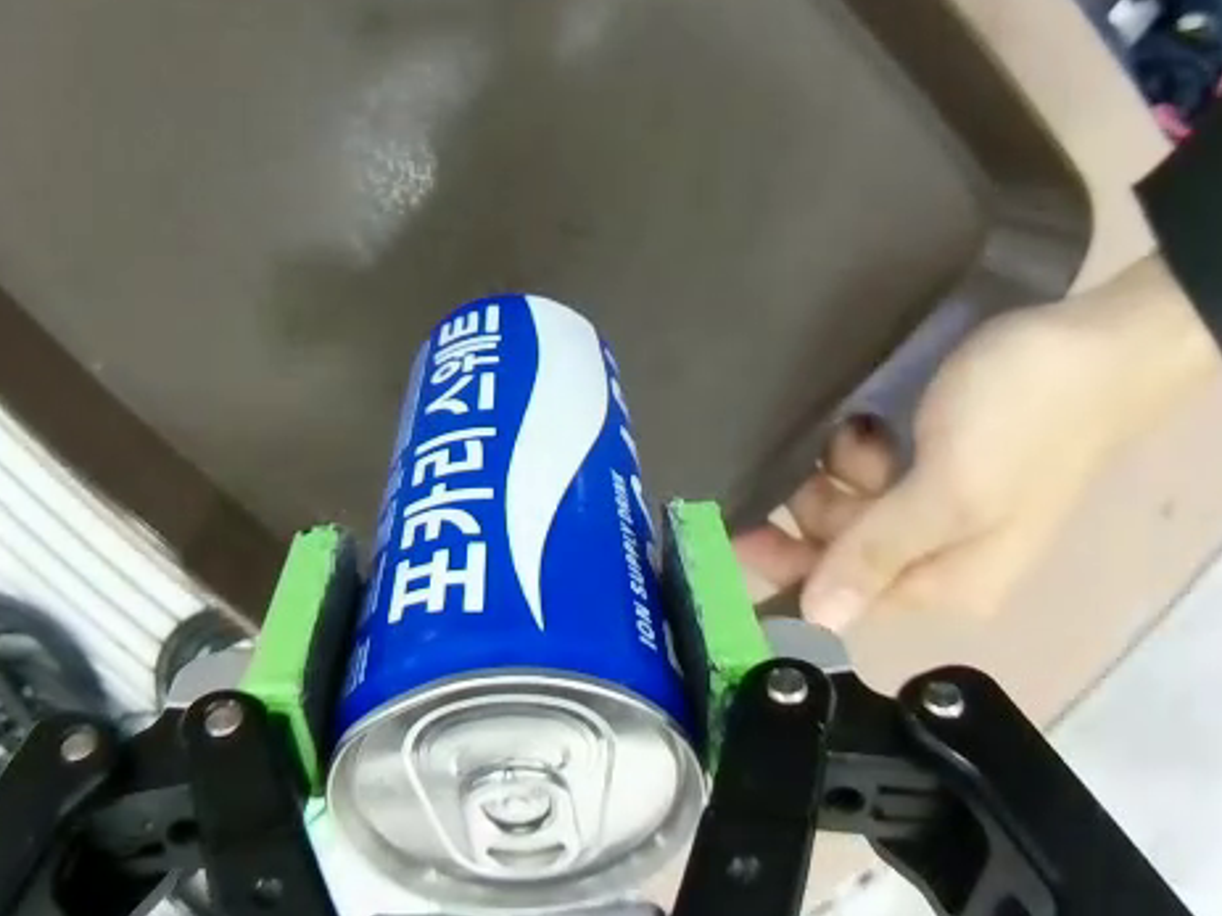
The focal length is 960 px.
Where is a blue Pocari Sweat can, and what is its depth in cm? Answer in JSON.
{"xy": [513, 772], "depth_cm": 11.2}
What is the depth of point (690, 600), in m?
0.13
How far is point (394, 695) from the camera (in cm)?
11.1
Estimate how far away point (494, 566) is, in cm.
12.8
